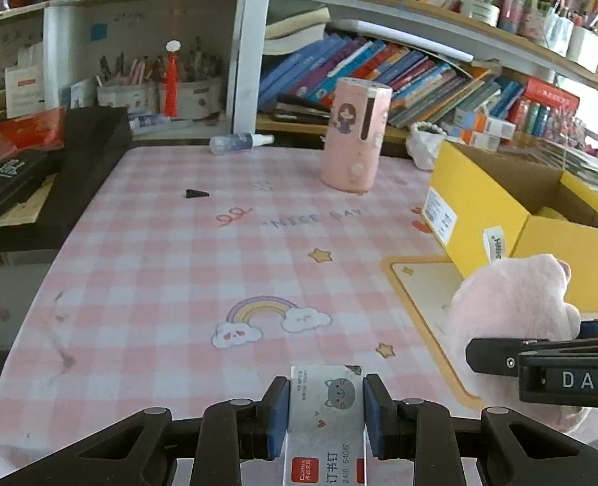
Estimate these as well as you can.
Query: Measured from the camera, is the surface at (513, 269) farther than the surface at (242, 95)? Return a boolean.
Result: false
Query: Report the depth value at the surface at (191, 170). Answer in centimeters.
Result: ~58.8 centimeters
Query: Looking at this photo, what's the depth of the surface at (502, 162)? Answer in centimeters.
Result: ~50.1 centimeters
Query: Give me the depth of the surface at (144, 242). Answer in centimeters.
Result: ~41.0 centimeters
